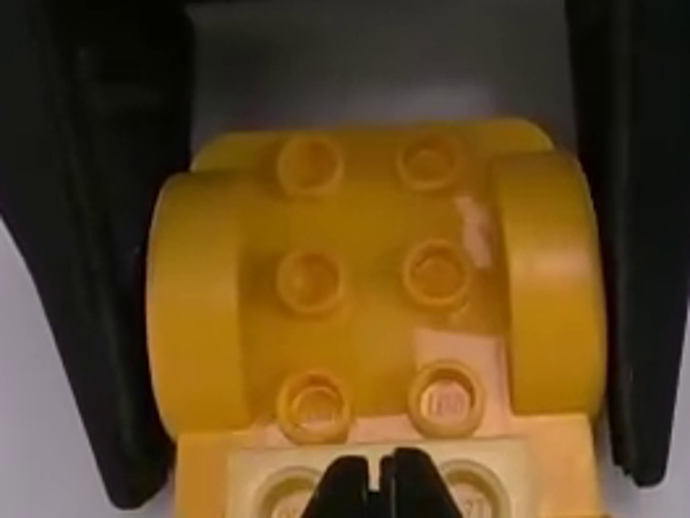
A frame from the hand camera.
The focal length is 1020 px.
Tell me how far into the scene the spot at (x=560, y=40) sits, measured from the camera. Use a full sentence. From the lens, the spot at (x=560, y=40) is about 17.0 cm away.
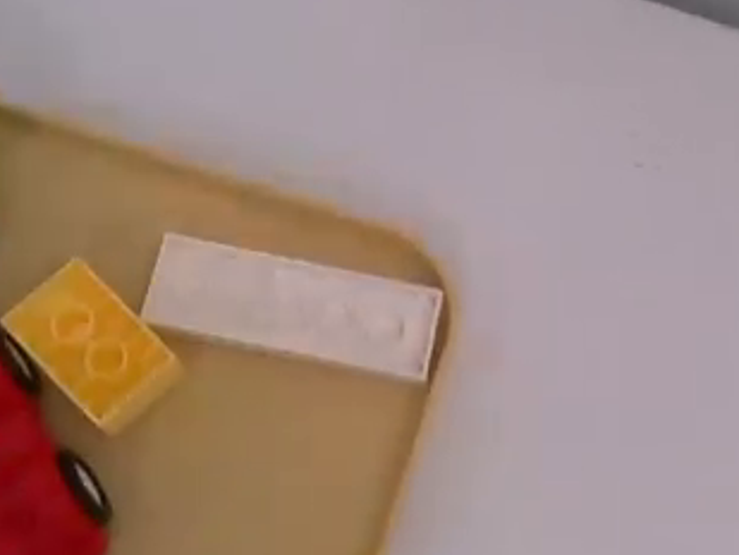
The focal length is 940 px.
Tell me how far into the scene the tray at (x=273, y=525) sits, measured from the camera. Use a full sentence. From the lens, the tray at (x=273, y=525) is about 30.5 cm away.
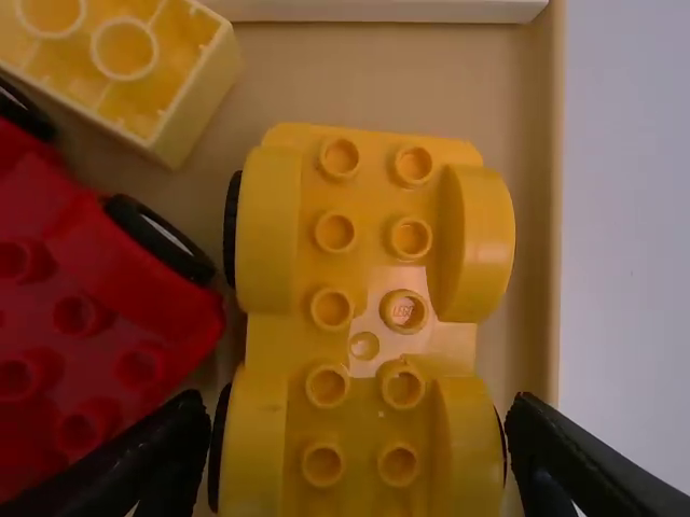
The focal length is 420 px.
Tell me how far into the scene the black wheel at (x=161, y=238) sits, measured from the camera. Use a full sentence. From the lens, the black wheel at (x=161, y=238) is about 8.4 cm away.
